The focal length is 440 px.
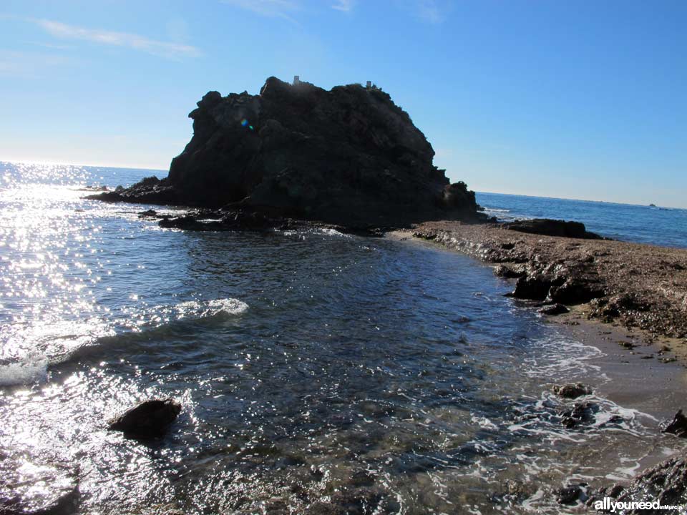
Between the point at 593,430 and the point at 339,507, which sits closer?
the point at 339,507

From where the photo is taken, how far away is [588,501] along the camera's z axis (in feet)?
19.3

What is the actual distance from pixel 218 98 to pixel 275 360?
188ft

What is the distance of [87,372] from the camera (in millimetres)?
10141

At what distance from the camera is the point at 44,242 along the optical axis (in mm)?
30625

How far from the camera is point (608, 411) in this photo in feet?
28.2

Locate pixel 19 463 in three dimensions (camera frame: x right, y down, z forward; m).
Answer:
(-4.93, 3.14, 6.71)

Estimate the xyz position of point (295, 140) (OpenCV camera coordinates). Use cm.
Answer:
(-582, -1410, 5303)

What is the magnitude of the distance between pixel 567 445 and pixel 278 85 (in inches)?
2399

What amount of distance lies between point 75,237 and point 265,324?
1037 inches

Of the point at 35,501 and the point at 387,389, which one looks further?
the point at 387,389

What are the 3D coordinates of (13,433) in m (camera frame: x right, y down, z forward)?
(-5.64, 3.00, 7.52)

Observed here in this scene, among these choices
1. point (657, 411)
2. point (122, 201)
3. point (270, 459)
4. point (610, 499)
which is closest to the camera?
point (610, 499)

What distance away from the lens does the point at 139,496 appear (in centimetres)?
610

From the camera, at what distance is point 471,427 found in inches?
317

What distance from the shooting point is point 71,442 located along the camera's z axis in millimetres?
7316

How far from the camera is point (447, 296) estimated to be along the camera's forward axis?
18703mm

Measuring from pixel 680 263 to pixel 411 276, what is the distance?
1165cm

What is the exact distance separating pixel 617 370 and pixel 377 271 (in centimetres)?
1414

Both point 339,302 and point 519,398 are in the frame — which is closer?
point 519,398

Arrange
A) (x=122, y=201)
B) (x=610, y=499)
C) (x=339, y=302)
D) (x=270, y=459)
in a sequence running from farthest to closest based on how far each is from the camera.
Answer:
(x=122, y=201), (x=339, y=302), (x=270, y=459), (x=610, y=499)

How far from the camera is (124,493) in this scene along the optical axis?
20.2 ft

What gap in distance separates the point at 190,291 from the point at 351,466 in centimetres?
1323
